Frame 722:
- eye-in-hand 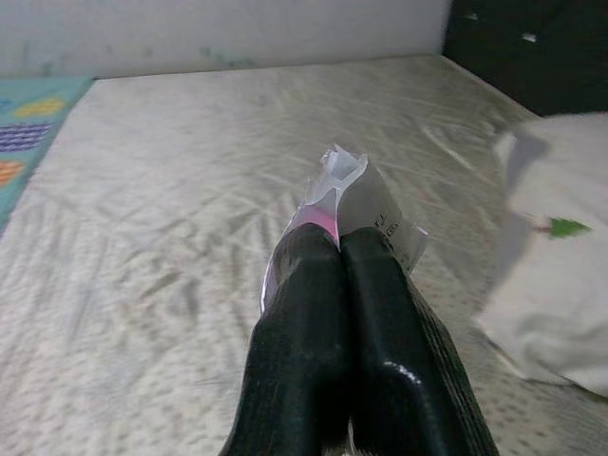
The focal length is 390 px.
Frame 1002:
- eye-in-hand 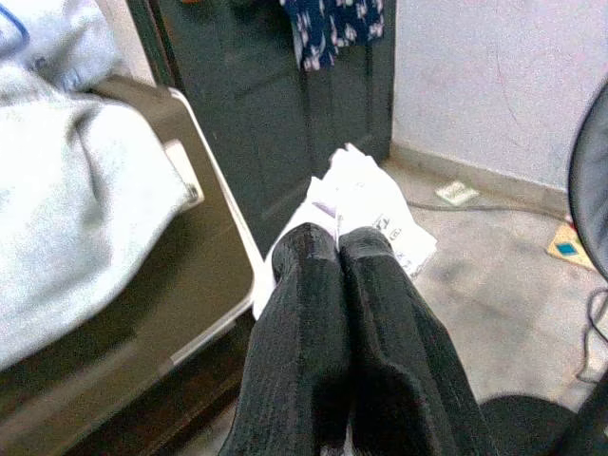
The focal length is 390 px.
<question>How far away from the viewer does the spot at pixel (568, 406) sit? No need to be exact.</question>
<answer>About 74 cm.</answer>
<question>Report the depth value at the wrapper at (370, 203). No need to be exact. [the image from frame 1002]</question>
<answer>About 12 cm.</answer>
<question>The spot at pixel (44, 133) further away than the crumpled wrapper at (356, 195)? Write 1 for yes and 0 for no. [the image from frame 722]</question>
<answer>1</answer>
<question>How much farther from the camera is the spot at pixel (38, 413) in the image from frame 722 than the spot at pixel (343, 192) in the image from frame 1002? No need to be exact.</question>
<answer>33 cm.</answer>
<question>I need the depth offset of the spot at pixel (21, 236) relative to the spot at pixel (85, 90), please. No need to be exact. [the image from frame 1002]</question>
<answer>About -15 cm.</answer>
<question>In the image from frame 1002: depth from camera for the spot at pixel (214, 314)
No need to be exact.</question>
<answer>About 34 cm.</answer>
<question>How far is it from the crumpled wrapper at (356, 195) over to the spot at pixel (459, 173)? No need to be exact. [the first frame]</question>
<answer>About 77 cm.</answer>
